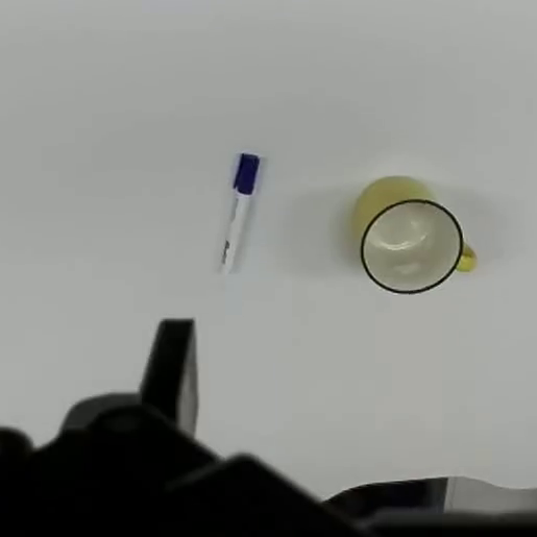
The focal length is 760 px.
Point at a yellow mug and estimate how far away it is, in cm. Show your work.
Location: (413, 250)
Endpoints: (378, 180), (432, 287)
Size in the image = √((432 − 378)² + (287 − 180)²) = 120 px
True size ≈ 11.7 cm
Distance = focal length × true size / size in the image = 760 × 11.7 / 120 = 74.1 cm
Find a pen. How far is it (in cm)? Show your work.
Location: (246, 172)
Endpoints: (226, 274), (250, 154)
Size in the image = √((250 − 226)² + (274 − 154)²) = 122 px
True size ≈ 13.1 cm
Distance = focal length × true size / size in the image = 760 × 13.1 / 122 = 81.6 cm
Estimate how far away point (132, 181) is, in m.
0.77
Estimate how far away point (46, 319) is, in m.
0.84
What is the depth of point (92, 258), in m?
0.81
